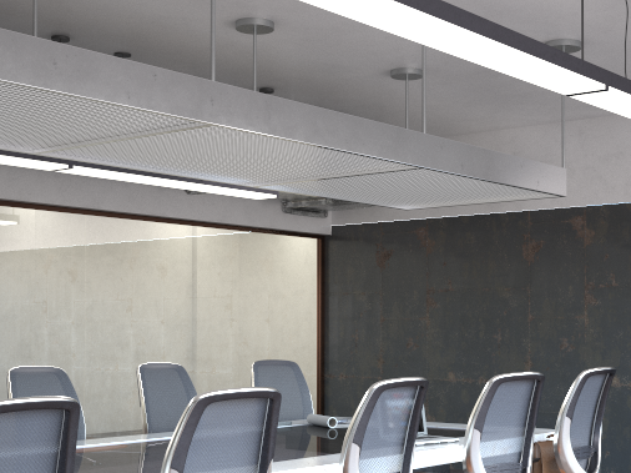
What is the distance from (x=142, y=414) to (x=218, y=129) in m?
2.50

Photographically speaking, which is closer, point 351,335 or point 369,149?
point 369,149

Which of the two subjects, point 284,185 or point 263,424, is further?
point 284,185

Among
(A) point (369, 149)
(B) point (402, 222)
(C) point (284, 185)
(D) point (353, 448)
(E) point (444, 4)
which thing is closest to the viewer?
(E) point (444, 4)

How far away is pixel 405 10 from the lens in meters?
3.82

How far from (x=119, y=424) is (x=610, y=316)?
4.56 metres

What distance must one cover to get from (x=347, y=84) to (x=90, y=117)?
4152 mm

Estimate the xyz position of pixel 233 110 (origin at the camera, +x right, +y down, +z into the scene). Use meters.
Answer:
(-0.37, -0.57, 5.15)

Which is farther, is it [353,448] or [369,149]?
[369,149]

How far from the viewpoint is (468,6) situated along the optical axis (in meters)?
6.82

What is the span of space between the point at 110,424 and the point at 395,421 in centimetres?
552

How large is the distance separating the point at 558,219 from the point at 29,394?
5604 mm

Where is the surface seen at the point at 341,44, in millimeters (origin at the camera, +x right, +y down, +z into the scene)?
(182, -1321, 7745)

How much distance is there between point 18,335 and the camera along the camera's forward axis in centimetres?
930

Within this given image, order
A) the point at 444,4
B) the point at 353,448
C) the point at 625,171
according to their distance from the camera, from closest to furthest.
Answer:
1. the point at 444,4
2. the point at 353,448
3. the point at 625,171

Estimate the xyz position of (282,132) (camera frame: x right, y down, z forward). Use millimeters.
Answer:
(-155, -495, 5389)

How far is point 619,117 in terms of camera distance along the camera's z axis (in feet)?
32.8

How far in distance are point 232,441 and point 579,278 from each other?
264 inches

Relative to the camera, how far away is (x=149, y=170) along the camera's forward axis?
6.51 m

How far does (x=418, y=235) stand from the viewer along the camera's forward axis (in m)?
11.4

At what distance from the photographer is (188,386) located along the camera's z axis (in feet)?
24.3

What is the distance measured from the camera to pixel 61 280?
9.66 m

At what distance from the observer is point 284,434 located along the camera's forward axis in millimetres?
6618
